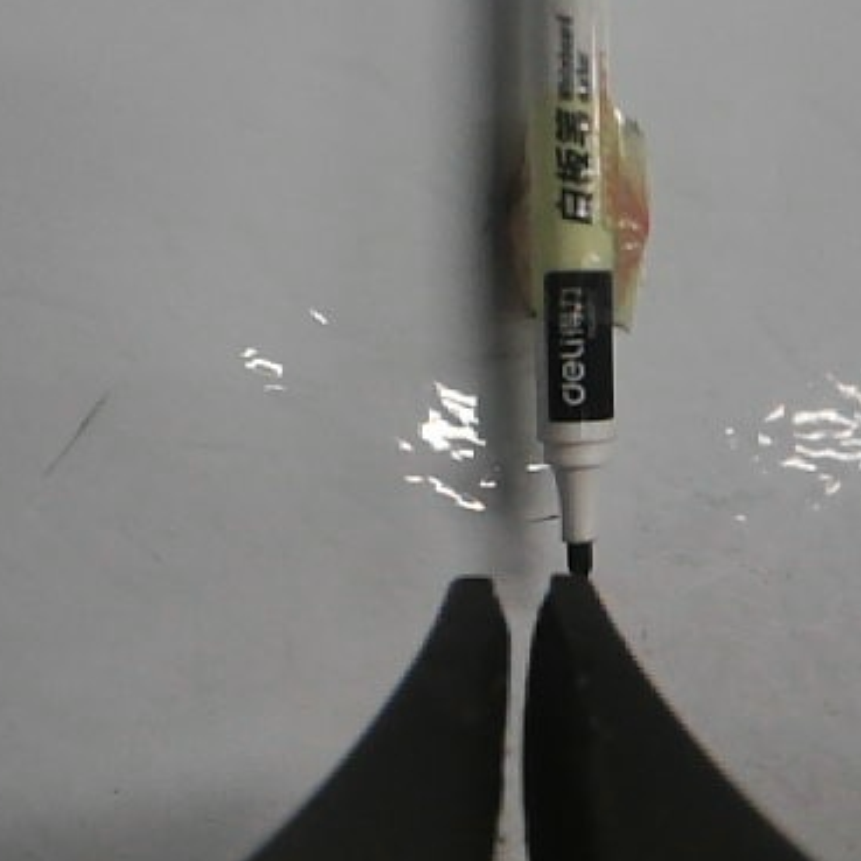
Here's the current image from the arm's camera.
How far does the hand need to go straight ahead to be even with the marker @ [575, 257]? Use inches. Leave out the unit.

4.2

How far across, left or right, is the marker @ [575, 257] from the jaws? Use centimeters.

right by 1.1

